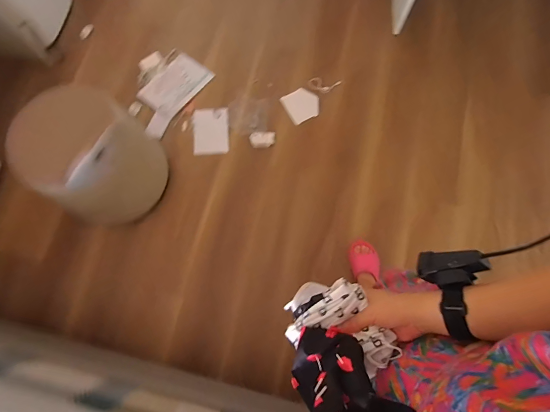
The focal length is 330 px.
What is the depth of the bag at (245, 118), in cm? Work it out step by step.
Opposite edges: (228, 115), (268, 115)
True size ≈ 17.8 cm
Apparent size = 268 − 228 = 40 px
Depth = focal length × true size ÷ apparent size = 330 × 17.8 ÷ 40 = 146.8 cm
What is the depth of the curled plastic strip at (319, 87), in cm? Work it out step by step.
Opposite edges: (308, 80), (340, 84)
True size ≈ 15.0 cm
Apparent size = √((340 − 308)² + (84 − 80)²) = 32 px
Depth = focal length × true size ÷ apparent size = 330 × 15.0 ÷ 32 = 154.7 cm
